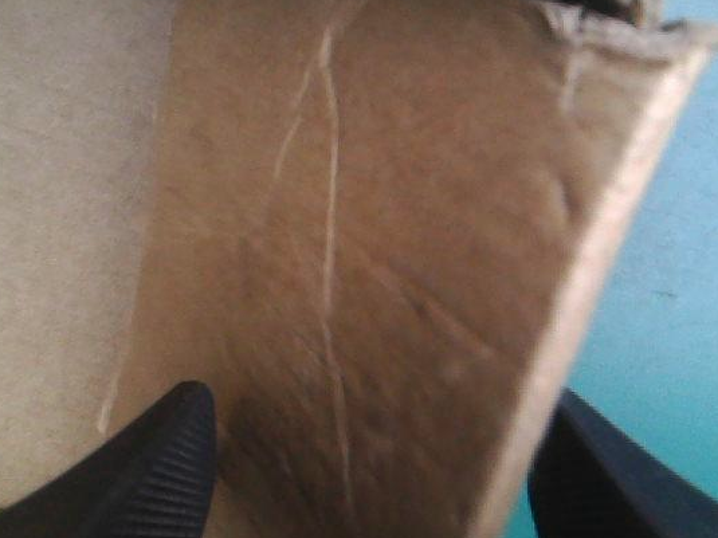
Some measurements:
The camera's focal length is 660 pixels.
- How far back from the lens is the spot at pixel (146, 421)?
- About 4.0in.
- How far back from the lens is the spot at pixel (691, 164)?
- About 6.8in.
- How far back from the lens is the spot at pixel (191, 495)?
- About 4.2in.
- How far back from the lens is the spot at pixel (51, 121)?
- About 6.8in.
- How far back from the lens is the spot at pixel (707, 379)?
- About 7.4in.
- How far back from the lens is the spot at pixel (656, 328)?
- About 7.3in.
